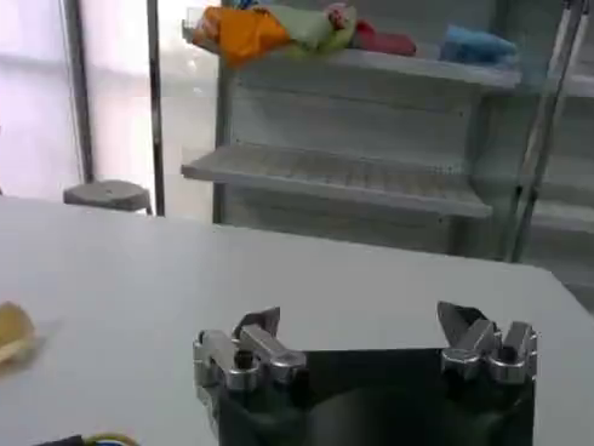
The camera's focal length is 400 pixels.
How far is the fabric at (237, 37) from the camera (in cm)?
99.8
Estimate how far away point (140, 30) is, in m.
1.557
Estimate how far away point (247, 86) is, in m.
1.400
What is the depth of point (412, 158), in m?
1.449
